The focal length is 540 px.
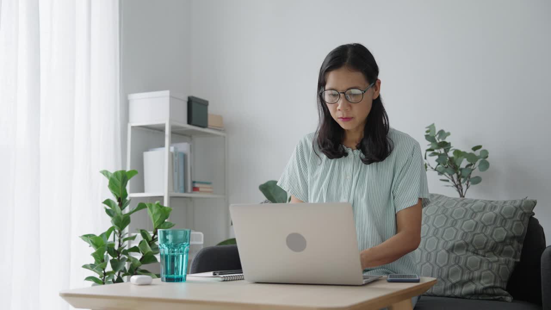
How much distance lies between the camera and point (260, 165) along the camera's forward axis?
3318 millimetres

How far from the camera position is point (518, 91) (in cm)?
267

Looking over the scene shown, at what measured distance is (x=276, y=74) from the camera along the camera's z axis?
10.9ft

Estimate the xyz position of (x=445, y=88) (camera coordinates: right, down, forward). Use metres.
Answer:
(0.90, -0.35, 2.85)

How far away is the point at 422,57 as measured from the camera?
292 cm

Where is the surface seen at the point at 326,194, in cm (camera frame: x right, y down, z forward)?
(15, 12, 158)

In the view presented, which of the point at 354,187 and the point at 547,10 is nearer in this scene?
the point at 354,187

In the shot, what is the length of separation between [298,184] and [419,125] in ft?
4.69

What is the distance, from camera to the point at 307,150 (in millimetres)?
1662

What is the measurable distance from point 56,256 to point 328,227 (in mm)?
1822

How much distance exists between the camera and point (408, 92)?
294 centimetres

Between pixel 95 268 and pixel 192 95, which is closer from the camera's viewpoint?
pixel 95 268

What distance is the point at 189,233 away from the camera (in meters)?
1.21

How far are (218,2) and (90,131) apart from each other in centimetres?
136

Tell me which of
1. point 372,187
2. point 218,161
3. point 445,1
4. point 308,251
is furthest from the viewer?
point 218,161

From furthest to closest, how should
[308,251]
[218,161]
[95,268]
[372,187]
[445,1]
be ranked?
[218,161] > [445,1] > [95,268] > [372,187] > [308,251]

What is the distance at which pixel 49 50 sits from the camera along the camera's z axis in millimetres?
2502

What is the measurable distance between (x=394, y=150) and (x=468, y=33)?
61.6 inches

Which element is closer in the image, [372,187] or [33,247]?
[372,187]

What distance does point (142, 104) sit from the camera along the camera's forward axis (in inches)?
119

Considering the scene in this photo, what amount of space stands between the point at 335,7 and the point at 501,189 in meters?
1.39

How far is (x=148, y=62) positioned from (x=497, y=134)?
2.02 metres

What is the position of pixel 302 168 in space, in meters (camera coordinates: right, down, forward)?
(0.08, 0.04, 1.67)
